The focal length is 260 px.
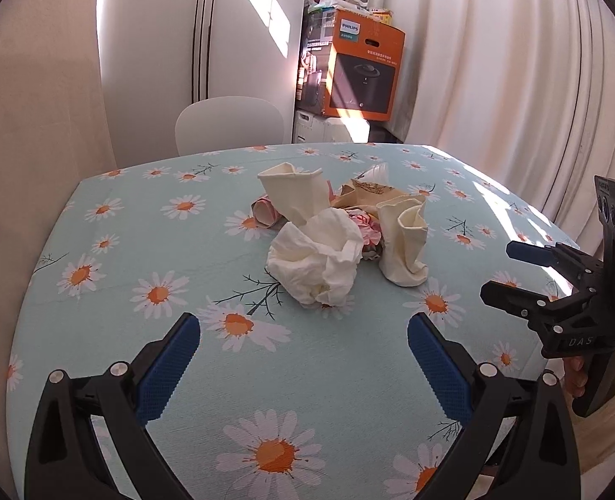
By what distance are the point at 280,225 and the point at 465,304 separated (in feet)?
0.71

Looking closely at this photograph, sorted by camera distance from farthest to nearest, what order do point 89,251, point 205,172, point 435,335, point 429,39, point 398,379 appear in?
point 429,39 > point 205,172 > point 89,251 > point 398,379 > point 435,335

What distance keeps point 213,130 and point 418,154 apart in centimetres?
65.1

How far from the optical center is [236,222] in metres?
0.28

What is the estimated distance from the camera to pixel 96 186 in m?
0.33

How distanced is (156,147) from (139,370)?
123.7cm

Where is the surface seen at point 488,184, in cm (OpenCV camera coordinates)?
(48.5, -17.2, 55.0)

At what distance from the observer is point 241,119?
0.80 m

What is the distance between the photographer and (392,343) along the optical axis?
0.18 m

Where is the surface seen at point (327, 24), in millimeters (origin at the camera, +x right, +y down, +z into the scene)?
(95, -976, 796)

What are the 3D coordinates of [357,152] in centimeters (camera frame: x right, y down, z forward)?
(11.2, -21.8, 54.4)

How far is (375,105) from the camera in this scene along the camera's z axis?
1.12m

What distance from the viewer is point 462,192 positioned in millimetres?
453

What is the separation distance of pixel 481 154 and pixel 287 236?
3.529 ft

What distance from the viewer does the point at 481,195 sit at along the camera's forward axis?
18.44 inches

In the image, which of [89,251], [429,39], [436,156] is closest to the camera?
[89,251]

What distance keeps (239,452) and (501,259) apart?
0.37 metres

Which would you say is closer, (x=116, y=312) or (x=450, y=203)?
(x=116, y=312)

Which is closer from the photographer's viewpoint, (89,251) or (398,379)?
(398,379)

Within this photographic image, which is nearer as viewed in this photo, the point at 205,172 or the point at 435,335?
the point at 435,335

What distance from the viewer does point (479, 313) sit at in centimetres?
20.9

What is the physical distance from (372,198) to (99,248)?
317 millimetres

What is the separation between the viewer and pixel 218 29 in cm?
76.9
